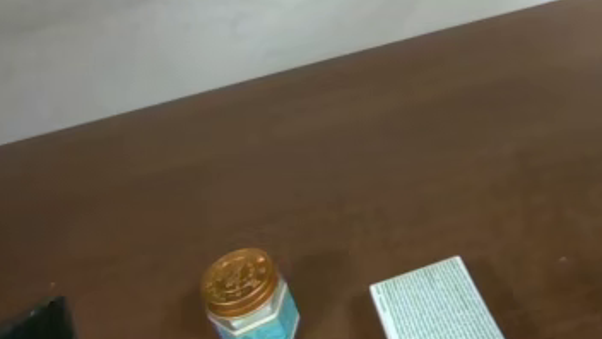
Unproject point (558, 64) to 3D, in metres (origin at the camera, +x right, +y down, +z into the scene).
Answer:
(0.230, -0.093, 0.472)

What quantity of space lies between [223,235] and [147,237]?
66 millimetres

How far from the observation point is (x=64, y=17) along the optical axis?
1.922 feet

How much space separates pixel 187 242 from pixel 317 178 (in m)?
0.11

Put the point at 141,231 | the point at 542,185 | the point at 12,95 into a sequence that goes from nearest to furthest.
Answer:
1. the point at 542,185
2. the point at 141,231
3. the point at 12,95

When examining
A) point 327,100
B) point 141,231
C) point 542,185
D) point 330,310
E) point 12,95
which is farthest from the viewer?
point 12,95

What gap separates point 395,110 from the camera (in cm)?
48.9

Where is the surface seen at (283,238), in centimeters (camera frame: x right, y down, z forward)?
(-1.1, 4.7, 39.1)

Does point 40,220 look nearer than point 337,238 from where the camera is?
No

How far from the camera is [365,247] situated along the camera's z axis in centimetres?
36.0

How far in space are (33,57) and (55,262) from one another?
0.884 feet

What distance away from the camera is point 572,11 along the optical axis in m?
0.55

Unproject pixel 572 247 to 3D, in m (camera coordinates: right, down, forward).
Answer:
(0.154, 0.044, 0.307)

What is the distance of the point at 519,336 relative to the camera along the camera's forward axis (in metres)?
0.27

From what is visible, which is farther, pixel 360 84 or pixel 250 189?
pixel 360 84

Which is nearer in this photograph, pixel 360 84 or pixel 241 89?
pixel 360 84

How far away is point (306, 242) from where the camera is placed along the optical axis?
38.0cm

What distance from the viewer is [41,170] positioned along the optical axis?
23.24 inches

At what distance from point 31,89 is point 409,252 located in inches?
19.11

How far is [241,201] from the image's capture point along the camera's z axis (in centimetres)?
44.3

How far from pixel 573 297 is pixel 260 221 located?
218 mm

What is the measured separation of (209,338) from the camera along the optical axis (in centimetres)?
33.8

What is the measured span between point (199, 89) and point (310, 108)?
162 mm
